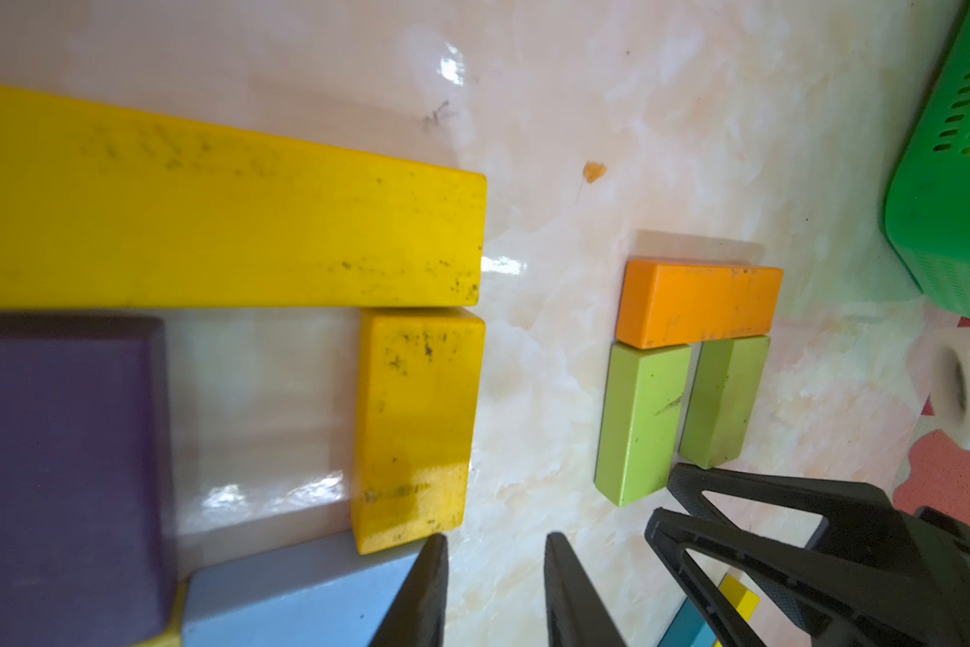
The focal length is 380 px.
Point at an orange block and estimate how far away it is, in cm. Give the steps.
Position in the image: (685, 302)
Edges: (697, 342), (702, 263)
Size in the image = √((702 - 697)² + (342 - 263)²) = 79 px
True size ≈ 2.8 cm
Depth = focal length × true size / size in the image = 380 × 2.8 / 79 = 13.5 cm
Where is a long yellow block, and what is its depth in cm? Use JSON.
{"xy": [121, 207], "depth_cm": 6.0}
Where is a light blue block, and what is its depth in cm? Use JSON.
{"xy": [284, 612], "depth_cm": 9.1}
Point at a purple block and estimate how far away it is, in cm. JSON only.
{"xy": [68, 548], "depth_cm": 6.7}
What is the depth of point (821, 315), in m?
0.232
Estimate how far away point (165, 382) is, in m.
0.078
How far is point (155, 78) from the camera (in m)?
0.069
